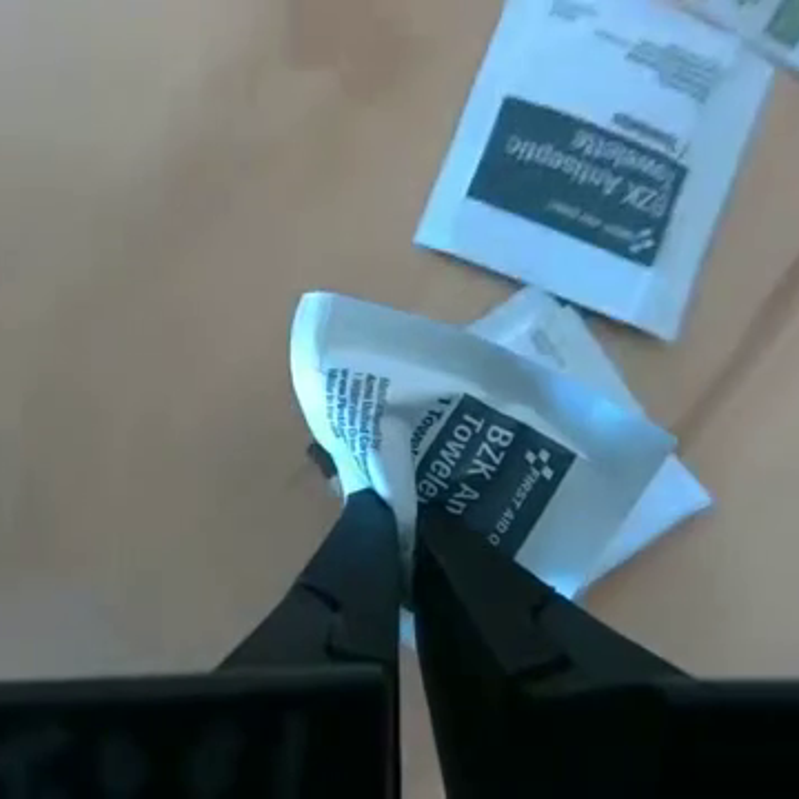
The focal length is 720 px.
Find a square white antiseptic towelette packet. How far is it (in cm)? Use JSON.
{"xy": [609, 123], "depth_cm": 13.4}
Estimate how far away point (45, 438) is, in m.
0.136
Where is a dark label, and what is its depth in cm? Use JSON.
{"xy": [569, 176], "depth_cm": 13.5}
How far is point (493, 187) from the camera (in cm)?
13.5
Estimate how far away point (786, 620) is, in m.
0.143
